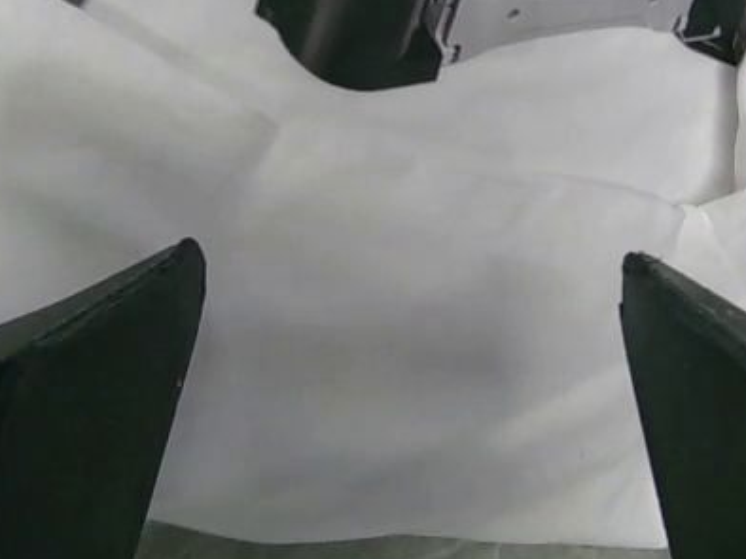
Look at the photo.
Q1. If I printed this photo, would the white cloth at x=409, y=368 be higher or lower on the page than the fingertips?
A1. lower

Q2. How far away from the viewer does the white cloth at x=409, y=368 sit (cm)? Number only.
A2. 20.2

